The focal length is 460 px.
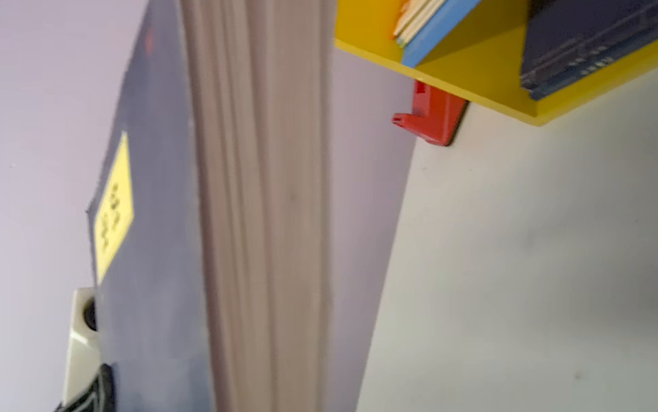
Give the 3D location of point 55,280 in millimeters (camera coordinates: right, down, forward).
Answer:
(-392, 100, 597)

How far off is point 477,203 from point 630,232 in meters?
0.180

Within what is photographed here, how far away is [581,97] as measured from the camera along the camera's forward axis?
0.430 metres

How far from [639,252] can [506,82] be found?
18.6 centimetres

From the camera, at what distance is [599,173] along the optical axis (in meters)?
0.394

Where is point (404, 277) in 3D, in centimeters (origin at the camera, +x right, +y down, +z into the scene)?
(8.8, 8.4, 62.5)

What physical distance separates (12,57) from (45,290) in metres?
0.343

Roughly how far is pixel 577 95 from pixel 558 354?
196mm

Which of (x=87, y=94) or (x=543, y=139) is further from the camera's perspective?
(x=87, y=94)

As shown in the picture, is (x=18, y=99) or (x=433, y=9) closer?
(x=433, y=9)

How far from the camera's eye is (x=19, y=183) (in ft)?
1.983

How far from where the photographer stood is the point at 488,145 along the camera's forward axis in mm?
548

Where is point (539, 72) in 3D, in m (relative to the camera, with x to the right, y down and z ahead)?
(0.174, -0.107, 0.452)

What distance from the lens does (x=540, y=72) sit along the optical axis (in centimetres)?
45.3

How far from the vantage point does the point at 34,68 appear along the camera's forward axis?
0.640m

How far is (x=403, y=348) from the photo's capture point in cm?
56.4

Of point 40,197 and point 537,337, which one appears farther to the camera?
point 40,197

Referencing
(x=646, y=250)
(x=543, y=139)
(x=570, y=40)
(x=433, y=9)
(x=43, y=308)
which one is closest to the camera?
(x=646, y=250)

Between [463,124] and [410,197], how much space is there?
0.121m

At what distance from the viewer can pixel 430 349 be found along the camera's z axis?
517 mm

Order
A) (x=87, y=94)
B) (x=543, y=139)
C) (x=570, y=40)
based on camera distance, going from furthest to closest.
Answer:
(x=87, y=94), (x=543, y=139), (x=570, y=40)

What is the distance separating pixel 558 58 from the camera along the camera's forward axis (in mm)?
434

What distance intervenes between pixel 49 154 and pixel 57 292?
0.193 meters
